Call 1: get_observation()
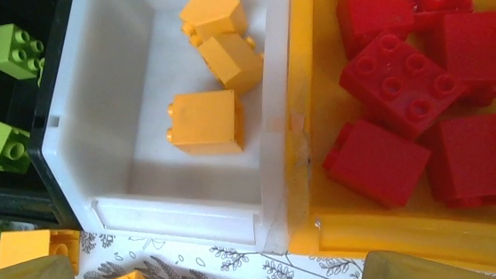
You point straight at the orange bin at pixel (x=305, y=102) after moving 3.7 cm to the right and 2.3 cm up.
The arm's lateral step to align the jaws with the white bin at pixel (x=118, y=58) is 6.2 cm to the left.
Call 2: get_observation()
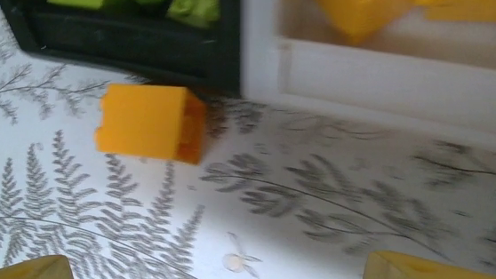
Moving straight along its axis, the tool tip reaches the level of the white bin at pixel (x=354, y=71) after 4.9 cm.
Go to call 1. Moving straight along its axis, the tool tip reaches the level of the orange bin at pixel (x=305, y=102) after 6.8 cm.
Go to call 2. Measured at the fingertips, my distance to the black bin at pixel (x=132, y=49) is 10.1 cm.
